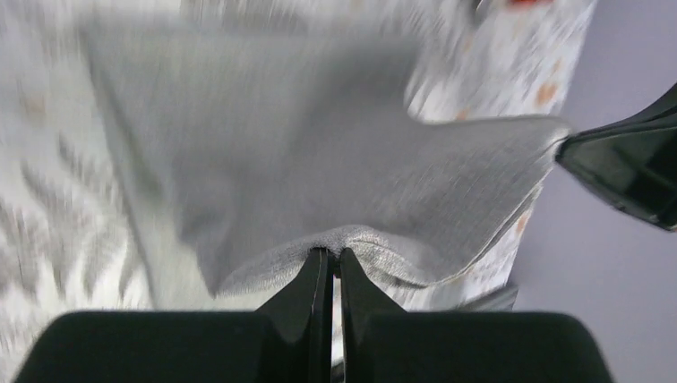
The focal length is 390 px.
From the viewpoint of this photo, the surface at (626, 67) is 65.6 cm away.
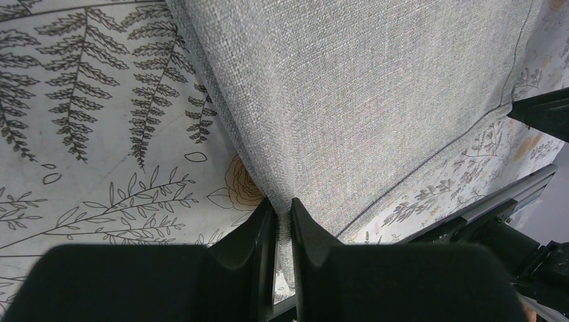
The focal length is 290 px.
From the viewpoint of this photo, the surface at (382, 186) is 20.6 cm away.
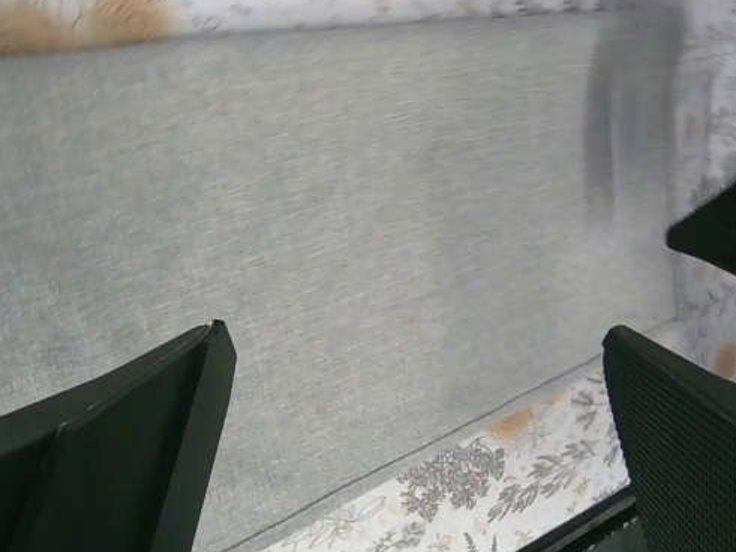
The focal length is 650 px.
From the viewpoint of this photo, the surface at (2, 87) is 24.7 cm away.
